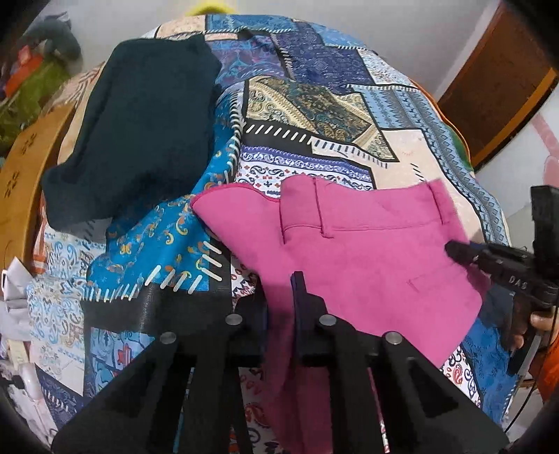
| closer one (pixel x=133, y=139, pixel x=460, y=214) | pixel x=133, y=139 |
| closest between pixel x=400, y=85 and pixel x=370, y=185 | pixel x=370, y=185 |
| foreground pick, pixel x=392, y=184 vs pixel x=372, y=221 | pixel x=372, y=221 |
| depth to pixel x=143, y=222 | 17.9 cm |
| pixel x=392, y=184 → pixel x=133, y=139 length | 32.1 cm |
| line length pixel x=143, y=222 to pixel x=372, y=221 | 20.9 cm |
